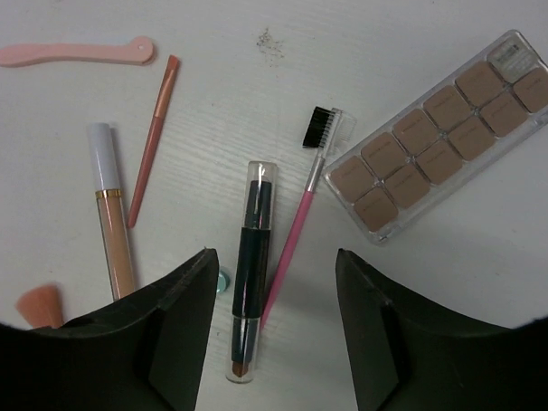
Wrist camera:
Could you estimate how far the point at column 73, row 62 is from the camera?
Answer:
21.5 cm
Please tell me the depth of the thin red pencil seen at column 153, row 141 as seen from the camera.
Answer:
20.9 cm
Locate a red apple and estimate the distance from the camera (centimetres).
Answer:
red apple not visible
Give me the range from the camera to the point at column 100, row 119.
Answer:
21.3 cm
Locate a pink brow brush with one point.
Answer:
column 298, row 229
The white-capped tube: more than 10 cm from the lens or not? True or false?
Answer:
true
